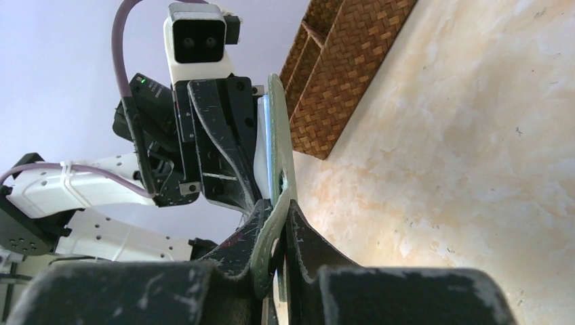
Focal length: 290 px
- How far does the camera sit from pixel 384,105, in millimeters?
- 339 millimeters
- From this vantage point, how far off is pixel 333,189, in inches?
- 15.7 inches
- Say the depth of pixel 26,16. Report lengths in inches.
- 24.1 inches
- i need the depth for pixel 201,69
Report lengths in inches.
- 10.4 inches
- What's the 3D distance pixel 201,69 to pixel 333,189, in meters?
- 0.228 meters
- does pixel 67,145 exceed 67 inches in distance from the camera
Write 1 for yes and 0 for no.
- 0
